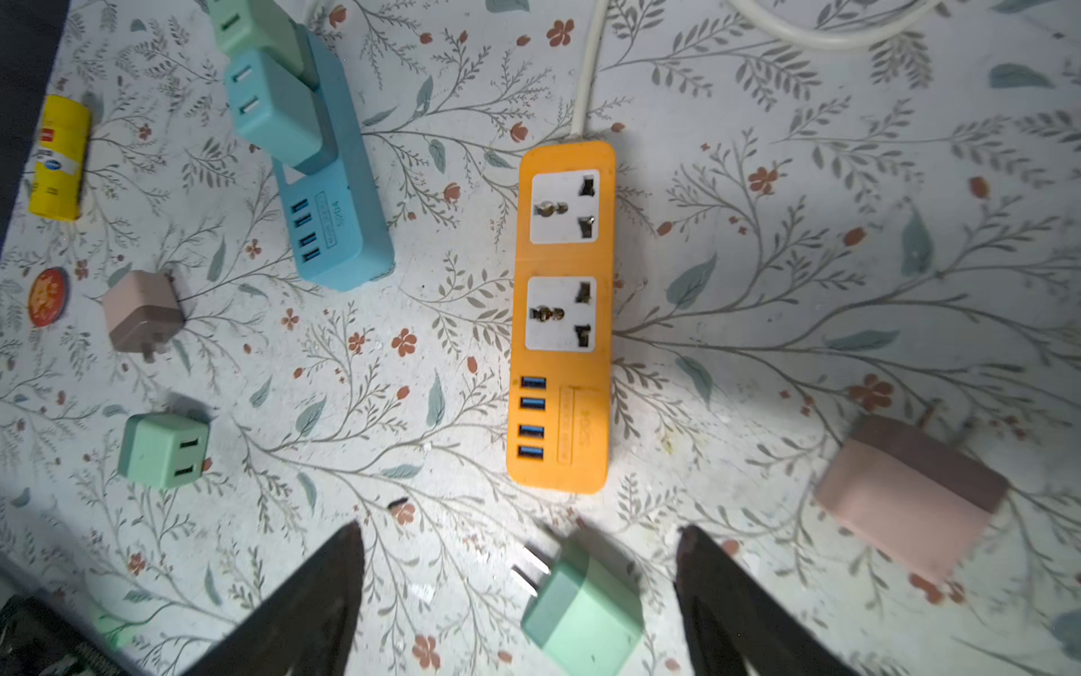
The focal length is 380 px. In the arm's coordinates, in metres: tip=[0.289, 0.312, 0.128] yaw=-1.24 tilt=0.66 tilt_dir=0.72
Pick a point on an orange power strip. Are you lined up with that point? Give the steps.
Orange power strip: pixel (561, 339)
Where the gripper would land if lowered vertically: (569, 470)
Error right in the image: about -0.002 m
Error up in the image: about 0.058 m
Image right, in the arm's axes = (cos(yaw), sin(yaw)) = (cos(-1.24), sin(-1.24)) = (0.325, -0.946)
Image up, in the arm's axes = (-sin(yaw), cos(yaw)) = (0.946, 0.325)
Move = error right * image right + error up * image up = -0.002 * (0.325, -0.946) + 0.058 * (0.946, 0.325) = (0.054, 0.021) m
New position = tip + move = (0.289, 0.312) + (0.054, 0.021) = (0.343, 0.333) m
Distance to move = sqrt(0.054^2 + 0.021^2) = 0.058 m
Lined up (within 0.02 m)? 0.058 >= 0.02, so no
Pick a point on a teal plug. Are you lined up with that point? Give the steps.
Teal plug: pixel (163, 449)
Where the gripper would land if lowered vertically: (569, 470)
Error right in the image: about -0.275 m
Error up in the image: about -0.001 m
Image right, in the arm's axes = (cos(yaw), sin(yaw)) = (cos(-1.24), sin(-1.24)) = (0.325, -0.946)
Image up, in the arm's axes = (-sin(yaw), cos(yaw)) = (0.946, 0.325)
Move = error right * image right + error up * image up = -0.275 * (0.325, -0.946) + (-0.001) * (0.946, 0.325) = (-0.090, 0.260) m
New position = tip + move = (0.289, 0.312) + (-0.090, 0.260) = (0.199, 0.572) m
Distance to move = sqrt((-0.090)^2 + 0.260^2) = 0.275 m
Lined up (within 0.02 m)? 0.275 >= 0.02, so no
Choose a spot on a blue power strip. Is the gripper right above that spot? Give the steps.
Blue power strip: pixel (343, 249)
Where the gripper would land if lowered vertically: (569, 470)
Error right in the image: about -0.129 m
Error up in the image: about 0.111 m
Image right, in the arm's axes = (cos(yaw), sin(yaw)) = (cos(-1.24), sin(-1.24)) = (0.325, -0.946)
Image up, in the arm's axes = (-sin(yaw), cos(yaw)) = (0.946, 0.325)
Move = error right * image right + error up * image up = -0.129 * (0.325, -0.946) + 0.111 * (0.946, 0.325) = (0.063, 0.158) m
New position = tip + move = (0.289, 0.312) + (0.063, 0.158) = (0.352, 0.470) m
Distance to move = sqrt(0.063^2 + 0.158^2) = 0.170 m
Lined up (within 0.02 m)? 0.170 >= 0.02, so no
